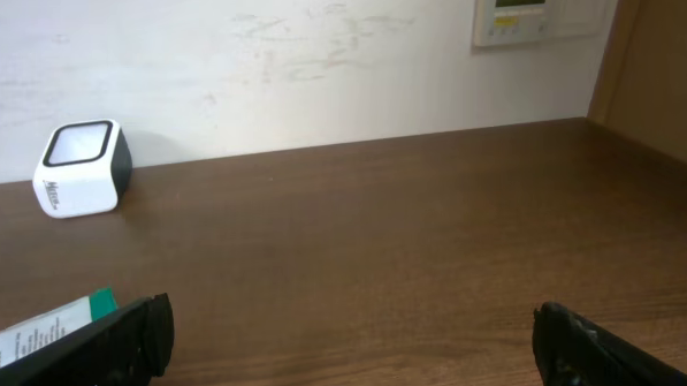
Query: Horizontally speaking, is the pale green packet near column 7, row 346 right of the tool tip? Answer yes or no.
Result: No.
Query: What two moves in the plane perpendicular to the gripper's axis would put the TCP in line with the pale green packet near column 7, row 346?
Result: 257 mm to the left / 158 mm down.
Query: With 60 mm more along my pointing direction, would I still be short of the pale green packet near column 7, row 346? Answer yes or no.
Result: Yes.
